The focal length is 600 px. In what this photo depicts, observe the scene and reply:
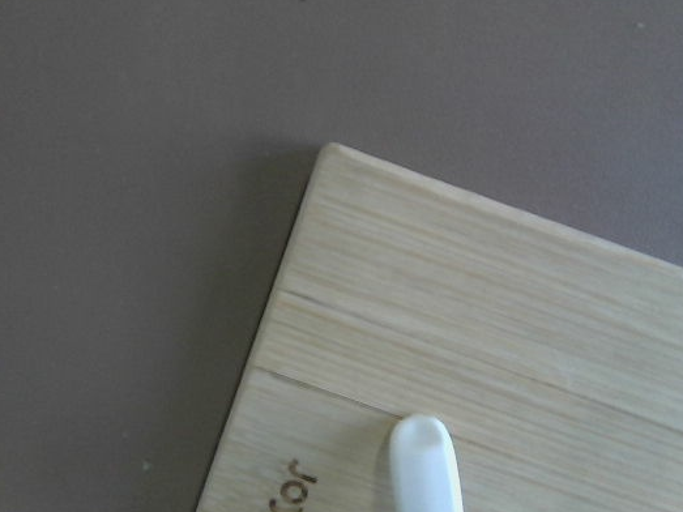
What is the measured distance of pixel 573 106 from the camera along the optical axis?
0.168 metres

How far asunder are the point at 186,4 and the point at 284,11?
0.027 metres

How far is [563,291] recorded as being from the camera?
0.515 ft

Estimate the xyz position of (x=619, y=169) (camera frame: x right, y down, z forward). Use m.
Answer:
(0.079, -0.025, 0.170)

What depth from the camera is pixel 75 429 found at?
0.186 metres

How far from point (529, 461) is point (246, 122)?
12.3 cm

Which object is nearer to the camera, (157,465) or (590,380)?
(590,380)

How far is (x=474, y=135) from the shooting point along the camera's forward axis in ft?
0.559

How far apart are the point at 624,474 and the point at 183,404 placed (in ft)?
0.421

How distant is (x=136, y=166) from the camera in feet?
0.578

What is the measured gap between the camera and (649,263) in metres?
0.156

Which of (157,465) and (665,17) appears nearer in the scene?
(665,17)

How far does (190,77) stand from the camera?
0.567 feet

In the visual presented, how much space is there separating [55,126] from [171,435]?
97mm

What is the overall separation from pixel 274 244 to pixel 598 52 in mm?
105

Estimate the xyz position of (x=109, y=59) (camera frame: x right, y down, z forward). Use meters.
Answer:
(-0.065, -0.055, 0.173)

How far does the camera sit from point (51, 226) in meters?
0.179

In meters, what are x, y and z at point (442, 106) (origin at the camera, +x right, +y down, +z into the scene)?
(0.028, -0.042, 0.170)

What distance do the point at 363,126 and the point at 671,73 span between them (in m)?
0.087

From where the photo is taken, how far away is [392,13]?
168mm
